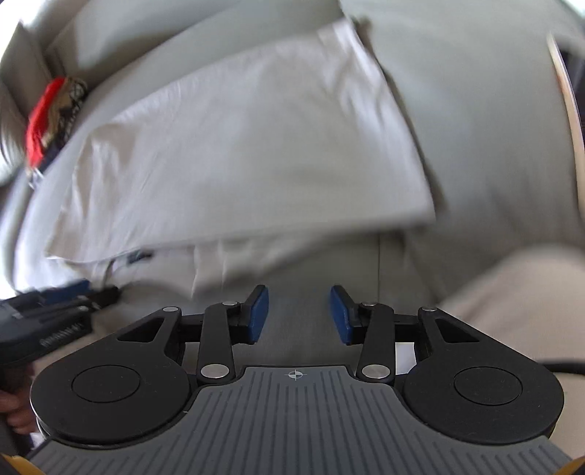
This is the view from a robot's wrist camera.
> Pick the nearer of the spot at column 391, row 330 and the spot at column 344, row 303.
In the depth comparison of the spot at column 391, row 330 and the spot at column 344, row 303, the closer one is the spot at column 391, row 330.
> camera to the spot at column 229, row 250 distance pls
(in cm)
Seen from the camera, the spot at column 229, row 250 lies at a depth of 22.4 cm.
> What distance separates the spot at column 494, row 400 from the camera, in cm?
The range from the camera to the spot at column 494, row 400 is 4.1 cm.
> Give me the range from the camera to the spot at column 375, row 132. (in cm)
The spot at column 375, row 132 lies at roughly 21.8 cm from the camera.
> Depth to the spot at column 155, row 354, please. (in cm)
Looking through the camera, the spot at column 155, row 354 is about 6.0 cm away.
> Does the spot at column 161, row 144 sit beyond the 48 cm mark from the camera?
No.
